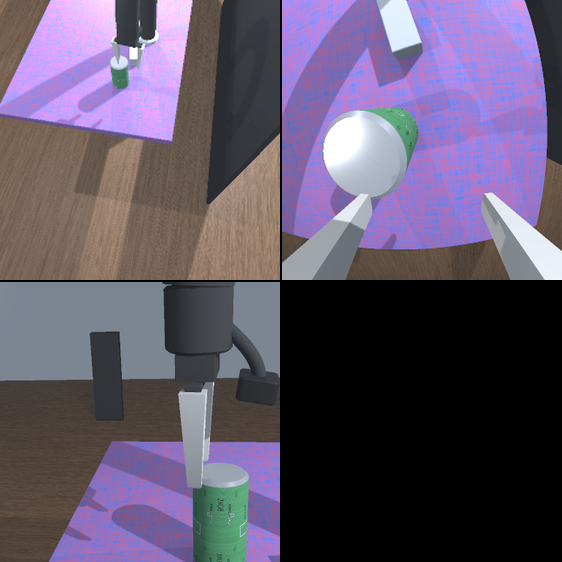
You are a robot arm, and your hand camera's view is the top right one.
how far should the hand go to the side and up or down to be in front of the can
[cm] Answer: It needs 3.7 centimeters left and 2.8 centimeters up.
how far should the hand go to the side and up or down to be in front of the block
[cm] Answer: It needs 3.0 centimeters left and 15.0 centimeters up.
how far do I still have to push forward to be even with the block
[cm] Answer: Close to 10.2 centimeters.
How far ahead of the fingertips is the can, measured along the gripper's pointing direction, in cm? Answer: Around 1.9 centimeters to go.
